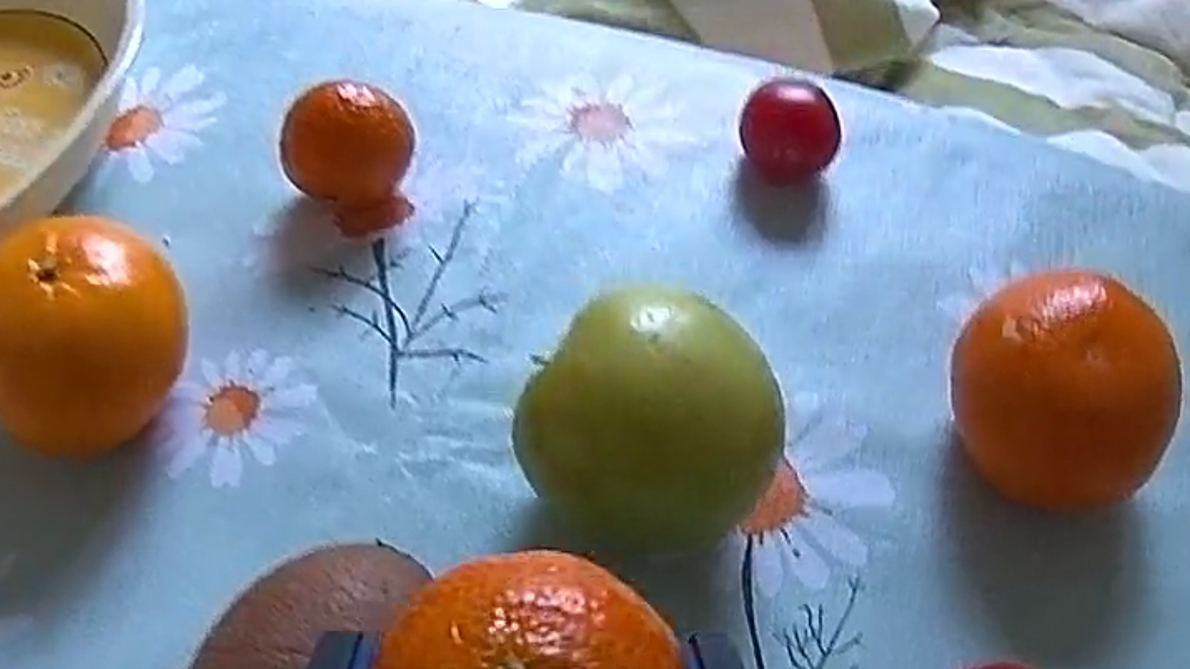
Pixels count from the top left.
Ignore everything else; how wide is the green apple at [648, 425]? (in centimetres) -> 5.0
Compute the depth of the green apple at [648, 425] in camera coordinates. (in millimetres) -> 195
